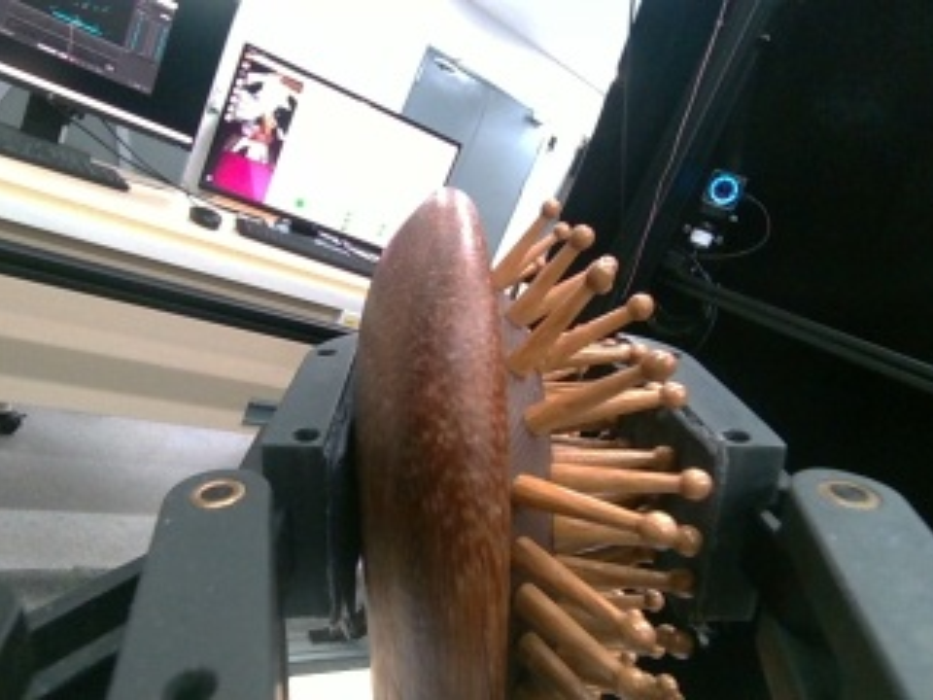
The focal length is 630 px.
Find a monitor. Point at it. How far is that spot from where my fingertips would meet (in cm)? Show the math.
Where the fingertips would meet: at (483, 392), depth ≈ 11.4 cm
Monitor: at (319, 156), depth ≈ 160.8 cm
Ahead = object depth - fingertip depth = 160.8 - 11.4 = 149.4 cm
Right of the fingertips ≈ -29.1 cm
Down from the fingertips ≈ -50.2 cm
Straight-line distance = √(ahead² + right² + down²) = √(149.4² + (-29.1)² + (-50.2)²) = 160.3 cm
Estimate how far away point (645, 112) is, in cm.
123.3
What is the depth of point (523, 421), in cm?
9.2
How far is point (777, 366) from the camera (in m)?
1.218
